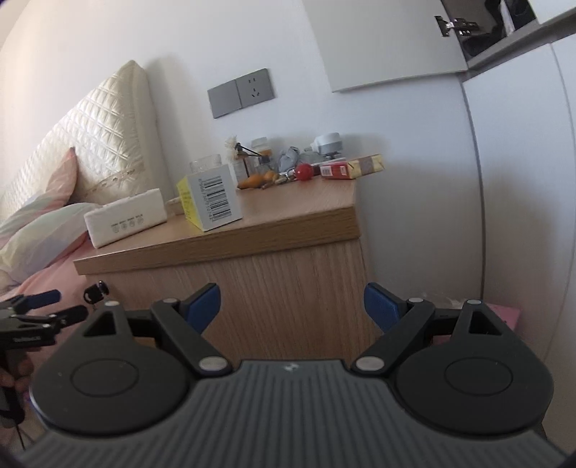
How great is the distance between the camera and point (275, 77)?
0.60 metres

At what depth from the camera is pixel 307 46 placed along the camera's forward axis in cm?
55.8

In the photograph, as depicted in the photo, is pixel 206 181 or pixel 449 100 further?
pixel 449 100

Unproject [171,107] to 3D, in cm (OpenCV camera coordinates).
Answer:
(-35.4, -33.8, 67.5)

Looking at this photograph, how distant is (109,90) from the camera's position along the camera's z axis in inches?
22.60

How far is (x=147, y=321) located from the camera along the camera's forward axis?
7.9cm

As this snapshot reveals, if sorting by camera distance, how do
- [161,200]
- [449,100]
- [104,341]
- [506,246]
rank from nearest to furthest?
[104,341]
[161,200]
[506,246]
[449,100]

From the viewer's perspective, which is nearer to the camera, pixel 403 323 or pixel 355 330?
pixel 403 323

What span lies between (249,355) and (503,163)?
576 mm

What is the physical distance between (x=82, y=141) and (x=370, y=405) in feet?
3.06

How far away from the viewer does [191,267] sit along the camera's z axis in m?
0.25

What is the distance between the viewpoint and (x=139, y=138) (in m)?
0.62

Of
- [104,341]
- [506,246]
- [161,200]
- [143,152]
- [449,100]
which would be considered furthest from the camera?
[143,152]

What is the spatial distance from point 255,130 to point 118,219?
1.362 feet

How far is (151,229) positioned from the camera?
36.2 centimetres

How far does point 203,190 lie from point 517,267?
606mm

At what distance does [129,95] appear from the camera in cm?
58.9

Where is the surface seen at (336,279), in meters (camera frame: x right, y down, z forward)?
(0.036, 0.046, 0.211)

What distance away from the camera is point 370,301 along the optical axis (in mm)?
123

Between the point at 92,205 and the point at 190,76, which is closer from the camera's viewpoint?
the point at 92,205

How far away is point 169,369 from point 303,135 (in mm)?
633

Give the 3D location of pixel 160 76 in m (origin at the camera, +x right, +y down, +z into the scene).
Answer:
(-0.398, -0.443, 0.652)

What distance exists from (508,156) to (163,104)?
891mm
